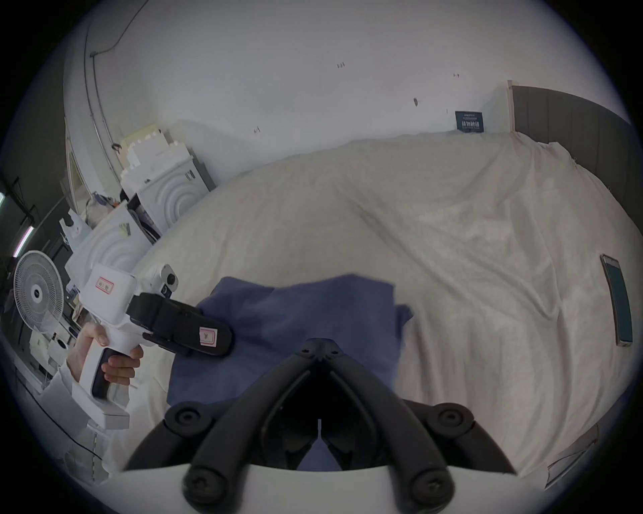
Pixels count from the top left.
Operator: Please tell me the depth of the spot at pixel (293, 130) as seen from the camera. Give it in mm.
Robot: 984
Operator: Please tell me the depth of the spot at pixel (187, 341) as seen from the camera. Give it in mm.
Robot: 148
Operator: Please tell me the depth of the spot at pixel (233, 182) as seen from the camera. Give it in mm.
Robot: 1025
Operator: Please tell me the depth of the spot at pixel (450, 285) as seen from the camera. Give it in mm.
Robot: 175
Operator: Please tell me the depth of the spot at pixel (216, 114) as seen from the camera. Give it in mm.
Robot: 974
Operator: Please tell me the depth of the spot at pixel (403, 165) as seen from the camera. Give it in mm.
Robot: 433
